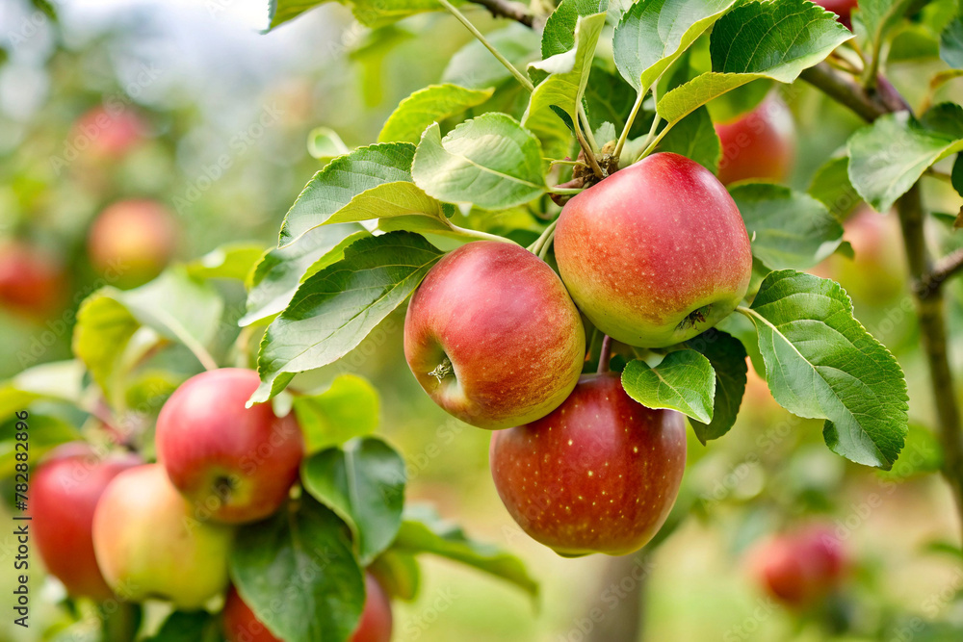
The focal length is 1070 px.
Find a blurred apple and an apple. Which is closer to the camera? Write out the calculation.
Blurred apple: pixel (73, 513), depth ≈ 57.8 cm
Apple: pixel (591, 470), depth ≈ 40.0 cm
Depths: 40.0 < 57.8
Answer: apple
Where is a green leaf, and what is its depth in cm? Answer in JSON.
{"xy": [830, 366], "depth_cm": 38.8}
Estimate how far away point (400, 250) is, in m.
0.41
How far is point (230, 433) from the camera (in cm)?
48.6
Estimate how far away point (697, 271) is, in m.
0.37
